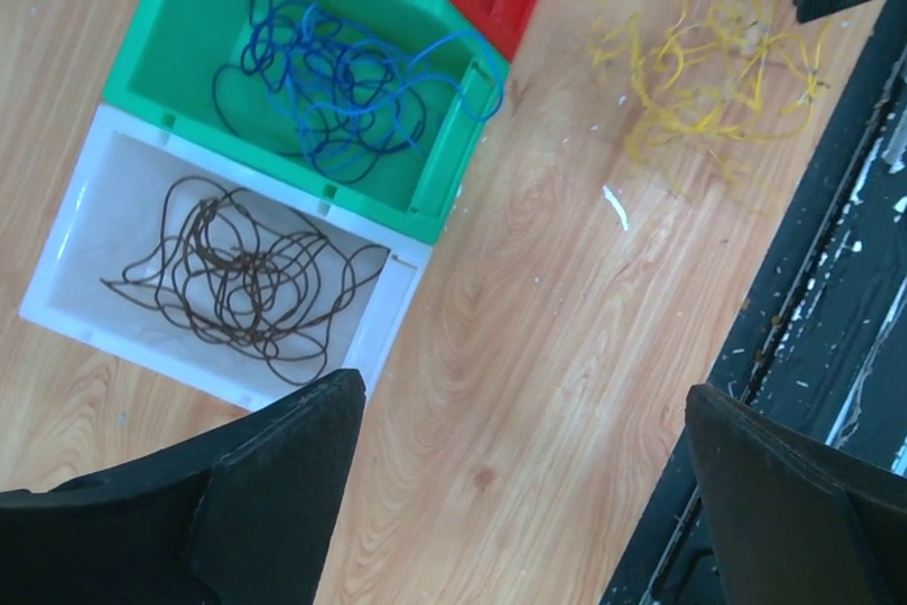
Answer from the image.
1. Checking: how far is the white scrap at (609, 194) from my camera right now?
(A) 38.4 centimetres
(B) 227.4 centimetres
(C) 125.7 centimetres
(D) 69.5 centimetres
(A) 38.4 centimetres
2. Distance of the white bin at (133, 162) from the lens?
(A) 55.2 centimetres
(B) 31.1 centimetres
(B) 31.1 centimetres
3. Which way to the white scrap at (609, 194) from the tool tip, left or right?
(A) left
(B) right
(B) right
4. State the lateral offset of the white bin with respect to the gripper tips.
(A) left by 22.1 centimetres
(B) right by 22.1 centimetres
(A) left by 22.1 centimetres
